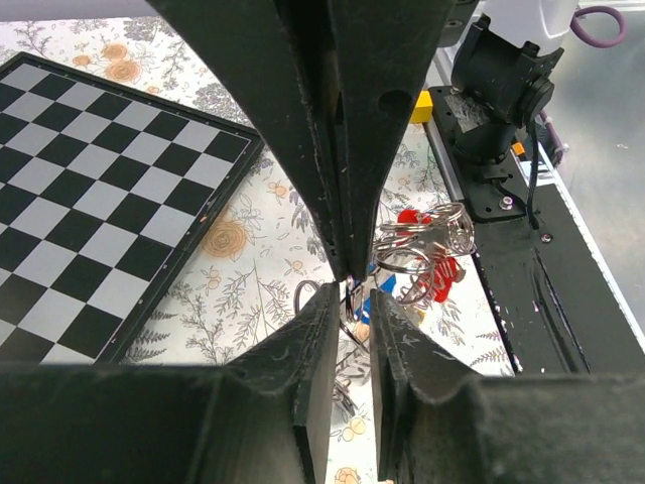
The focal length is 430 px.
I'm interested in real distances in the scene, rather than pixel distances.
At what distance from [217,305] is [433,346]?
32.1cm

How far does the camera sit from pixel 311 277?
0.40 meters

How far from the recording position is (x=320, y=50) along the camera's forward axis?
3.41 inches

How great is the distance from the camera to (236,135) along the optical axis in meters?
0.47

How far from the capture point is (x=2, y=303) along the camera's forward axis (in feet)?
1.21

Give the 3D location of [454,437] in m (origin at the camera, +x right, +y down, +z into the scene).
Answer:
(0.012, 0.018, 0.039)

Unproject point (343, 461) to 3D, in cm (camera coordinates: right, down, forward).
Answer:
(1.6, 16.5, 32.3)

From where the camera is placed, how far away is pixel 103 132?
1.539ft

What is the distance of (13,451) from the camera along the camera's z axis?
0.03 meters

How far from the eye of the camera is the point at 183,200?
1.393 feet

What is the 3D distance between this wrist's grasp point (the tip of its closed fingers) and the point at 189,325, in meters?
0.27

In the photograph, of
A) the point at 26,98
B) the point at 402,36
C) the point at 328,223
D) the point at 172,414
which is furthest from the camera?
the point at 26,98

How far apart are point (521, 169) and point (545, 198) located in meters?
0.04

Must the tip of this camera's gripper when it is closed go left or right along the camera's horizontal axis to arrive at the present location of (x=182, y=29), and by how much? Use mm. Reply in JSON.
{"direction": "left", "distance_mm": 36}

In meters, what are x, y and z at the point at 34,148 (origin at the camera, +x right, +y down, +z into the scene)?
(-0.284, -0.092, 0.456)

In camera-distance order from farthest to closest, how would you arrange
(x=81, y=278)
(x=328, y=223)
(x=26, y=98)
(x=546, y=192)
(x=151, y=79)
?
(x=151, y=79) → (x=26, y=98) → (x=546, y=192) → (x=81, y=278) → (x=328, y=223)

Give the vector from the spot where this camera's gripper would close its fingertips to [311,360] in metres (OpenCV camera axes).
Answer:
(-0.014, 0.003, -0.063)

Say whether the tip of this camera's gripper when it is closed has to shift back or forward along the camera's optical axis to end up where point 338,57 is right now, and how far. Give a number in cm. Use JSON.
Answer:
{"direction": "back", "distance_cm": 6.9}

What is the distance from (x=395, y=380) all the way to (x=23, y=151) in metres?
0.50

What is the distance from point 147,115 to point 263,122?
435mm

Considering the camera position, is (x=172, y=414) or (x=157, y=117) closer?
(x=172, y=414)

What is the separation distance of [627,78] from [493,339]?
0.45m

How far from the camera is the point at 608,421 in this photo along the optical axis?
1.14 inches

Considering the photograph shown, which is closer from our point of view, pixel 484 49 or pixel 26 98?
pixel 484 49

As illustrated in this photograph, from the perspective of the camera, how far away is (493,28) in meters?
0.35

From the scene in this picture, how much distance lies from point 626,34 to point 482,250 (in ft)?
1.59

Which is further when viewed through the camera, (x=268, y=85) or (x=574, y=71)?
(x=574, y=71)
